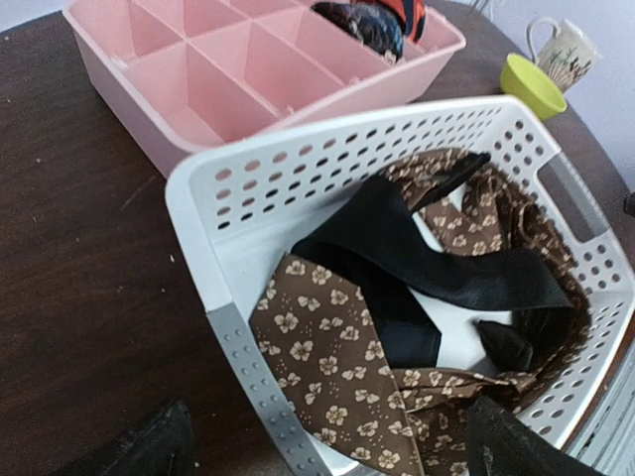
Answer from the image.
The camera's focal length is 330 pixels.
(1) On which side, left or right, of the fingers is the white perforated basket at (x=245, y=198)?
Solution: It's left for the white perforated basket.
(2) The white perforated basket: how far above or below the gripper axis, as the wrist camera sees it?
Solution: 3.8 centimeters up relative to the gripper axis.
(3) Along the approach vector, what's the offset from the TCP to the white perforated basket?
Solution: Approx. 10.8 centimeters.
